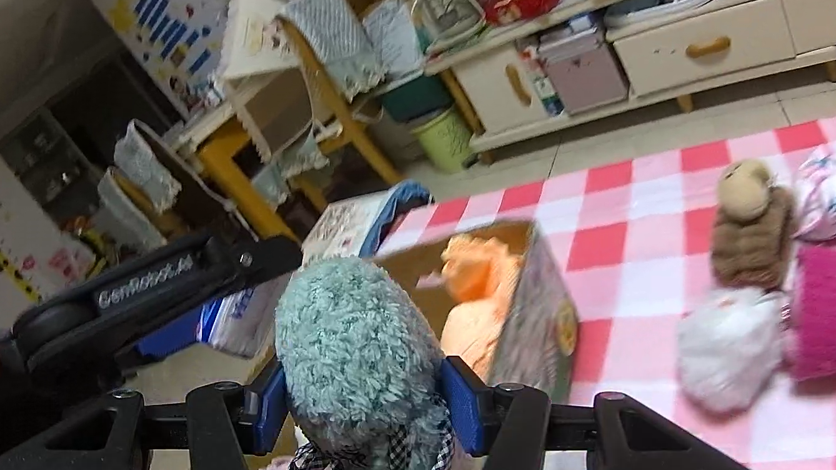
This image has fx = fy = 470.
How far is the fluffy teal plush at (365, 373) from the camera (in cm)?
12.4
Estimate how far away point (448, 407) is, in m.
0.11
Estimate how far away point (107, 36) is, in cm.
362.9
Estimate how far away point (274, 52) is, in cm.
143.6
